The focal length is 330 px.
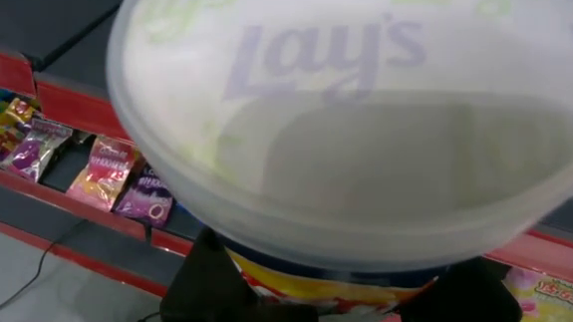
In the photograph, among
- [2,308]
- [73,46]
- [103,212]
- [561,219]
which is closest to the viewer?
[561,219]

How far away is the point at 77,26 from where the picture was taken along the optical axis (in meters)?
0.398

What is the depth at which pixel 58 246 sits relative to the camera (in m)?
1.016

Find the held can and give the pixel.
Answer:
(355, 115)

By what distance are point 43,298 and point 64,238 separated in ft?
0.597

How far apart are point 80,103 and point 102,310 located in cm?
90.0

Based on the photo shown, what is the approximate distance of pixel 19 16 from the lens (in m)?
0.403

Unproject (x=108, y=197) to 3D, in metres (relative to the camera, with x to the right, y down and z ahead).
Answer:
(-0.379, 0.079, 0.707)

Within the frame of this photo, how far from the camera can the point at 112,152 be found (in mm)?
741

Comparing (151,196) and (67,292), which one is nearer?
(151,196)

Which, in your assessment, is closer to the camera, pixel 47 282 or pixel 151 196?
pixel 151 196

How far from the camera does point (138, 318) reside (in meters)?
0.994

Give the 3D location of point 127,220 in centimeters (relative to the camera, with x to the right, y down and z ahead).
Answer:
(-33.1, 12.5, 69.0)

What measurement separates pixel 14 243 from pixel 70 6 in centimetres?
100.6

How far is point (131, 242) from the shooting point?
41.10 inches

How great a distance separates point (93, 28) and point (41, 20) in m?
0.058

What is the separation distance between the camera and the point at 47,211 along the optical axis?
1075 mm

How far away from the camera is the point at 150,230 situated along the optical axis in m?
0.686
